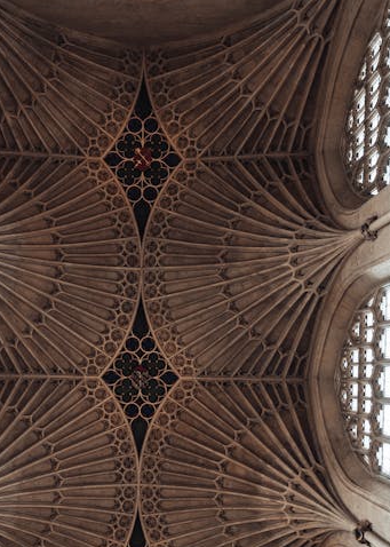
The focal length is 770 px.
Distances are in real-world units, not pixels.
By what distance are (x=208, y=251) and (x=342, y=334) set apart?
332cm

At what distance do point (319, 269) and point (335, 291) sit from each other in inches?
25.5

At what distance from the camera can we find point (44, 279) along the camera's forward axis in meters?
16.6

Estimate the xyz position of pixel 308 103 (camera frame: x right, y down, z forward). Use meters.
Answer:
(2.29, -3.42, 16.85)

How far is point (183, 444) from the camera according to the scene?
16920 mm

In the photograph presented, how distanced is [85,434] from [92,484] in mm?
1158

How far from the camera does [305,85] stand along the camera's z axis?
53.8 ft

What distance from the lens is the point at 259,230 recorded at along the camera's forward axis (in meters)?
16.7

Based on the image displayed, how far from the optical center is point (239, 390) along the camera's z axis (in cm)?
1703

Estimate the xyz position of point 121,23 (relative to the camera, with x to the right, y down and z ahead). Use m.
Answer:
(-1.51, -4.95, 16.35)

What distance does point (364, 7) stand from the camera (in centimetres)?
1505

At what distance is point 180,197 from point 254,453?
5792 mm

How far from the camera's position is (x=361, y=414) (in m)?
15.2

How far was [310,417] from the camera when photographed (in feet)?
54.5

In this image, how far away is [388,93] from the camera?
1443cm

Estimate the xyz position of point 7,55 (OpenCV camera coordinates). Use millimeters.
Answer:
(-3799, -4326, 16065)

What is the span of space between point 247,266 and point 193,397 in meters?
3.14

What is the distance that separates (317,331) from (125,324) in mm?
4171
